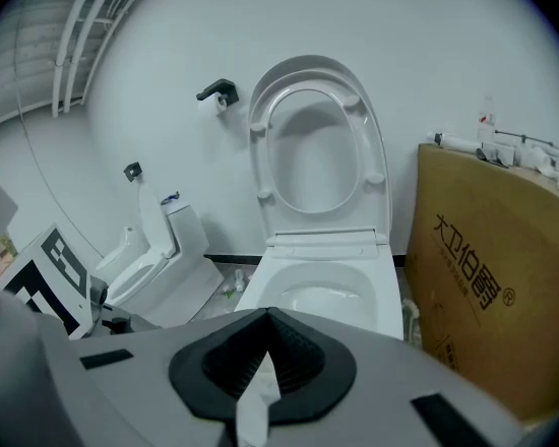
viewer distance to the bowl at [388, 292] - 27.1 centimetres
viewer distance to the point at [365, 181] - 36.1 centimetres
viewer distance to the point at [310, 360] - 5.8 centimetres
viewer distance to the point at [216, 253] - 124.7 centimetres
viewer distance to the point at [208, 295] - 93.4 centimetres
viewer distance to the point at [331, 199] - 44.3 centimetres
